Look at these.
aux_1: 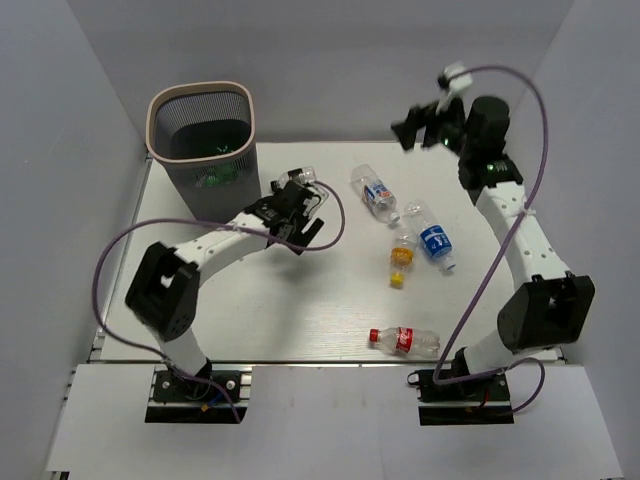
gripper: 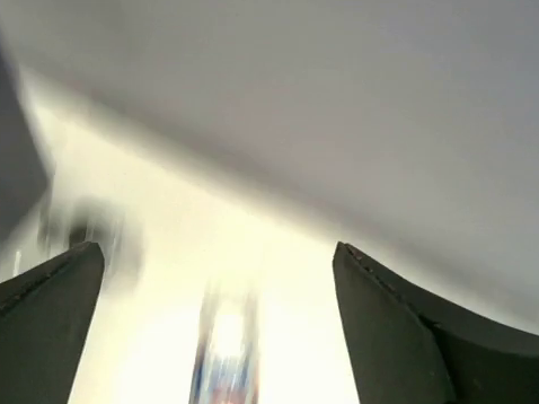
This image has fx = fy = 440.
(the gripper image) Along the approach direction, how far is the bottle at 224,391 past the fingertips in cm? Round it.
roughly 6 centimetres

